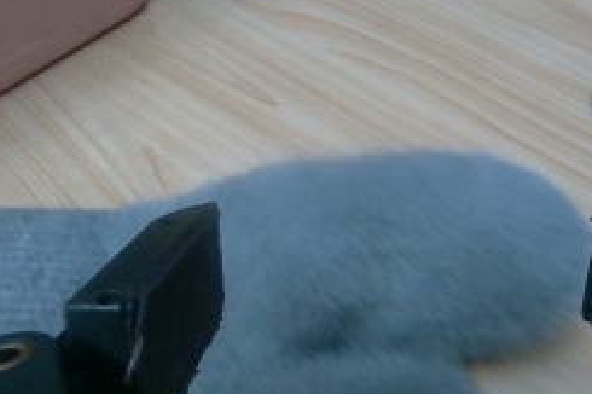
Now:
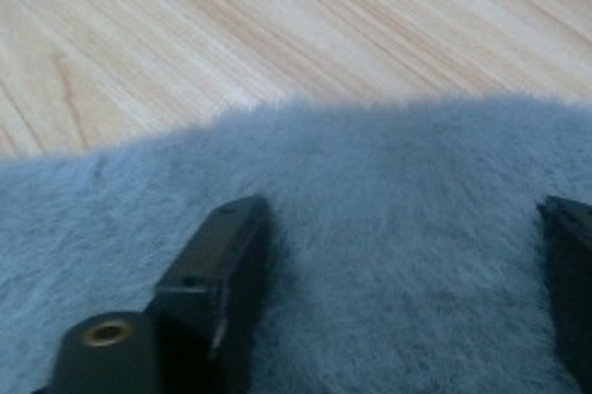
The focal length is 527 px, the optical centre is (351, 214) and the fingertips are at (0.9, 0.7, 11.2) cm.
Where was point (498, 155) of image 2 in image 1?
[412, 180]
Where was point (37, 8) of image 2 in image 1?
[131, 123]
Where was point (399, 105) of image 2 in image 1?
[352, 157]
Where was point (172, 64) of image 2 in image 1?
[219, 149]
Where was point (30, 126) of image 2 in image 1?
[135, 192]
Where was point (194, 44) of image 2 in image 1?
[231, 137]
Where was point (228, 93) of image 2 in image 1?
[253, 164]
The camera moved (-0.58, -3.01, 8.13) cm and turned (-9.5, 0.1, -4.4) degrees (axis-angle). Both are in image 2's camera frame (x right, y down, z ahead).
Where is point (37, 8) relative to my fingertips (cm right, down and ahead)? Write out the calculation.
Match in image 1: (131, 123)
Lens distortion: small
Without the rotation = (131, 123) rotated by (9.5, -0.1, 4.4) degrees = (131, 12)
Parallax in x = 131 − 37 = 94 px
Pixels from centre = 131 − 351 = -220 px
Depth = (focal length × move right − pixels from centre × move ahead) ÷ parallax = (527 × (-0.58) − (-220) × 8.13) ÷ 94 = (-305.66 − (-1788.6)) ÷ 94 = 1482.94 ÷ 94 = 15.8 cm
Right of the camera ≈ -9.6 cm
Down from the camera ≈ -6.2 cm
Offset = (right, down, depth) − fingertips = (-9.6, -6.2, 15.8) − (0.9, 0.7, 11.2) = (-10.5, -6.9, 4.6) cm
Would closing now pinch that exact spot? no
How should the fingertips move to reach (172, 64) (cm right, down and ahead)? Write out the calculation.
Match in image 1: (219, 149)
Lens distortion: small
Without the rotation = (219, 149) rotated by (9.5, -0.1, 4.4) degrees = (222, 47)
Parallax in x = 222 − 172 = 50 px
Pixels from centre = 222 − 351 = -129 px
Depth = (focal length × move right − pixels from centre × move ahead) ÷ parallax = (527 × (-0.58) − (-129) × 8.13) ÷ 50 = (-305.66 − (-1048.77)) ÷ 50 = 743.11 ÷ 50 = 14.9 cm
Right of the camera = (x − centre x) × depth ÷ focal length = (172 − 351) × 14.9 ÷ 527 = -5.1 cm
Down from the camera = (y − centre y) × depth ÷ focal length = (64 − 214) × 14.9 ÷ 527 = -4.2 cm
Offset = (right, down, depth) − fingertips = (-5.1, -4.2, 14.9) − (0.9, 0.7, 11.2) = (-6.0, -4.9, 3.7) cm
Would closing now pinch that exact spot? no
